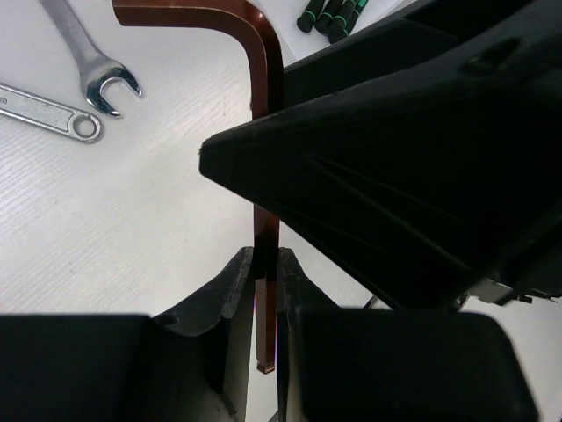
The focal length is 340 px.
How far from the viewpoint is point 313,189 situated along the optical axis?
0.305ft

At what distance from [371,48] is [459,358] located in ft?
0.344

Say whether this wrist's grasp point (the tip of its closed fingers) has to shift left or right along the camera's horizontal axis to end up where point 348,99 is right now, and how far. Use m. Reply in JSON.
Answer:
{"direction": "right", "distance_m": 0.022}

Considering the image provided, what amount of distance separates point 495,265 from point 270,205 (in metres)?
0.059

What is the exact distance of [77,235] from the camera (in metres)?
0.296

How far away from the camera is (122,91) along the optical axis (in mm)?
308

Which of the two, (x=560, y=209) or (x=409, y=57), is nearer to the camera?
(x=560, y=209)

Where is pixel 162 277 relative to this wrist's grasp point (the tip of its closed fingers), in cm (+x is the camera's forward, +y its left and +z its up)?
(17.9, 10.4, -4.1)

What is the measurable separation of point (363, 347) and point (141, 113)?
1.091 feet

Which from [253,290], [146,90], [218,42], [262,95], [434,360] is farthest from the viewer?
[218,42]

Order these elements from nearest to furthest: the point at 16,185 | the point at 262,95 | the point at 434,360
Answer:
the point at 434,360 → the point at 262,95 → the point at 16,185

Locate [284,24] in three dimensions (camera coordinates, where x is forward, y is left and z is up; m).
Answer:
(0.375, -0.007, 0.211)

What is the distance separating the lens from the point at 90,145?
0.978 feet

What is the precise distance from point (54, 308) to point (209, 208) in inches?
6.29

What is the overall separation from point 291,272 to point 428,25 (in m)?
0.086

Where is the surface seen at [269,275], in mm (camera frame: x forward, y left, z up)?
(141, 3, -24)

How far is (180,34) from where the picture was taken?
0.330 metres

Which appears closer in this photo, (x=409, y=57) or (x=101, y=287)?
(x=409, y=57)

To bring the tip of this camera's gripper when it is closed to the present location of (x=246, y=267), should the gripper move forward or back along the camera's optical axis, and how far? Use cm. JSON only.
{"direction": "back", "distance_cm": 3.1}

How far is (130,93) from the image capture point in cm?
31.2

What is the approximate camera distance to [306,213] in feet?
0.327

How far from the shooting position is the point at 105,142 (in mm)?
304

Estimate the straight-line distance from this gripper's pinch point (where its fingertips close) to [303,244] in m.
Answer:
0.248

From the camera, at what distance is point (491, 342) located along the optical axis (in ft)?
0.105

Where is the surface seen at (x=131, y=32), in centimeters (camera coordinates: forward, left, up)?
(31.1, 13.4, 16.9)

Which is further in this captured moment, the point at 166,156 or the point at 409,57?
the point at 166,156

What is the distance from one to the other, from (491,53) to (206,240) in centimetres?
31.0
